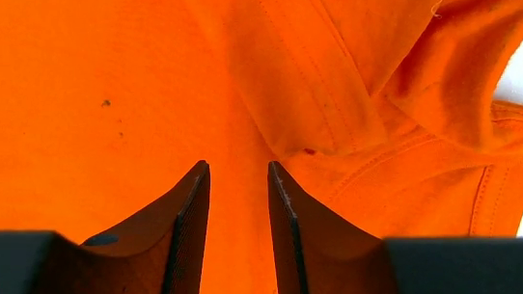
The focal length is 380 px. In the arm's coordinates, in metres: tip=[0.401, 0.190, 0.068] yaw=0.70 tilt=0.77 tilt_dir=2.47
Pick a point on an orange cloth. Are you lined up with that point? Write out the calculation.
Orange cloth: at (245, 35)
Spot straight below the gripper: (255, 148)
Gap right in the picture ≈ -0.002 m
Gap up in the picture ≈ 0.057 m
Picture right, in the arm's axes = (cos(yaw), sin(yaw)) = (cos(0.70), sin(0.70)) = (0.765, 0.644)
Picture up, in the arm's axes = (-sin(yaw), cos(yaw)) = (-0.644, 0.765)
Move = gap right × picture right + gap up × picture up = -0.002 × (0.765, 0.644) + 0.057 × (-0.644, 0.765) = (-0.038, 0.042) m
Goal = tip + move = (0.401, 0.190) + (-0.038, 0.042) = (0.363, 0.232) m
Length of the move = √((-0.038)² + 0.042²) = 0.057 m
Lined up (within 0.02 m)? 0.057 ≥ 0.02, so no
